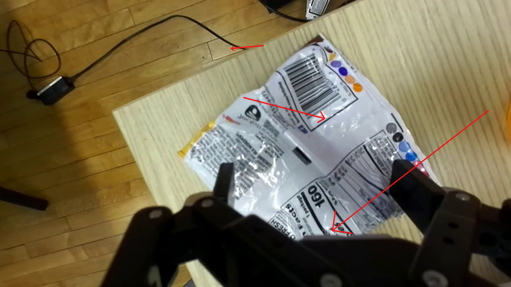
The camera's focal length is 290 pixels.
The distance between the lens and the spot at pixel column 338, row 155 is 16 cm.
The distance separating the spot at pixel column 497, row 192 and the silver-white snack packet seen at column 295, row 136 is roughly 15 cm.
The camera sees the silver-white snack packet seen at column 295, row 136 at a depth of 16 cm.
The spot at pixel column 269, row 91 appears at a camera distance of 16 cm.
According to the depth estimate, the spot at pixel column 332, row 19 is 18 cm from the camera.
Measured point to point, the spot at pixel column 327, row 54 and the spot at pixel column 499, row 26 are 11 cm apart.
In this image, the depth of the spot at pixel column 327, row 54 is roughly 16 cm.
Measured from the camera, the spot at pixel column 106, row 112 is 97 cm away.
